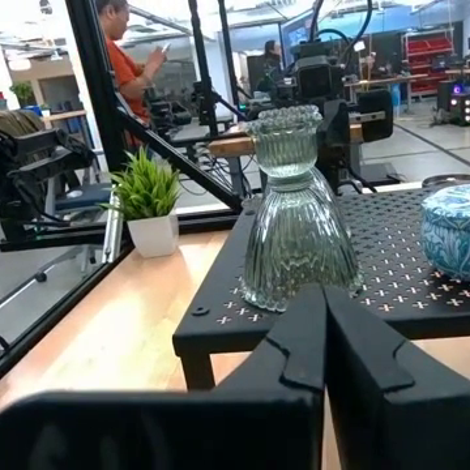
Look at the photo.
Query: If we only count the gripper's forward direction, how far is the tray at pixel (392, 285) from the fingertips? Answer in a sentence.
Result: Along the gripper's pointing direction, the tray at pixel (392, 285) lies ahead of the fingertips by 102 mm.
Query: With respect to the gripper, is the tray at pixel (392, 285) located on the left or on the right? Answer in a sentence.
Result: Compared with the jaws, the tray at pixel (392, 285) is off to the right.
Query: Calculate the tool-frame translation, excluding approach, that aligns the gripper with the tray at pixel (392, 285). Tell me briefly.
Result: You'd move 45 mm to the right and 46 mm down.
